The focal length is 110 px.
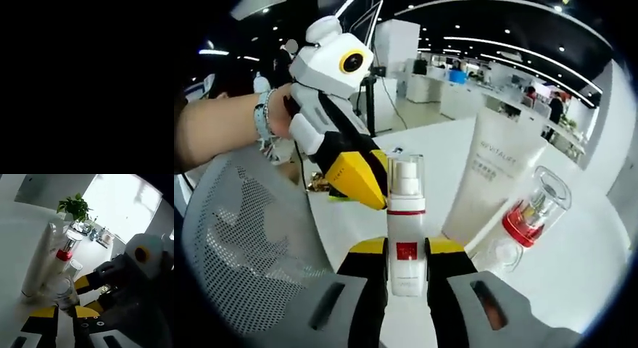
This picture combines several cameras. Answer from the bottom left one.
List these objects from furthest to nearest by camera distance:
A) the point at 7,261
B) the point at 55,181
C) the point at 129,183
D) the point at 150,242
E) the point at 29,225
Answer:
the point at 55,181, the point at 129,183, the point at 29,225, the point at 7,261, the point at 150,242

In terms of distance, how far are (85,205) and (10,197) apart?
7.125ft

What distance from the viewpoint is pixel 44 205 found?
93.86 inches

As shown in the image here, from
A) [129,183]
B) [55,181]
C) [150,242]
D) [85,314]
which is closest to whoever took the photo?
[85,314]

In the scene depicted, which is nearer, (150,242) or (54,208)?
(150,242)

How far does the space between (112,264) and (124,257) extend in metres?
0.027

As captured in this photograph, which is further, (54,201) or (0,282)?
(54,201)

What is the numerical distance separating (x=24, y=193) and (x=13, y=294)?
3453mm

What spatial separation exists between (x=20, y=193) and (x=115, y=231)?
10.042 feet

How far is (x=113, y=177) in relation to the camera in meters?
1.938

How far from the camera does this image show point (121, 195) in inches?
82.10

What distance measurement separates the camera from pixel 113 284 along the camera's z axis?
19.3cm

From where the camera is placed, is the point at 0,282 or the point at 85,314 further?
the point at 0,282

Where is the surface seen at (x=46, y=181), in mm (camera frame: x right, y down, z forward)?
(-982, -2223, 2127)

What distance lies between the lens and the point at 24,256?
0.989ft

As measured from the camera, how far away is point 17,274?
232 mm

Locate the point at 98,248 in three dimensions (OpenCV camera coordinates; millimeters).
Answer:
(110, -116, 970)

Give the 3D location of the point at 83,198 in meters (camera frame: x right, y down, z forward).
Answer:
(-0.021, -1.537, 2.264)

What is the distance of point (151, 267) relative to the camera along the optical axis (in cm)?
13.1

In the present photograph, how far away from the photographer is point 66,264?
202 millimetres

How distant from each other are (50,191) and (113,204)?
1661 mm

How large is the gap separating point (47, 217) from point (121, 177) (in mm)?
2307

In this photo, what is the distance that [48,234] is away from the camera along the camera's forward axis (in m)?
0.116
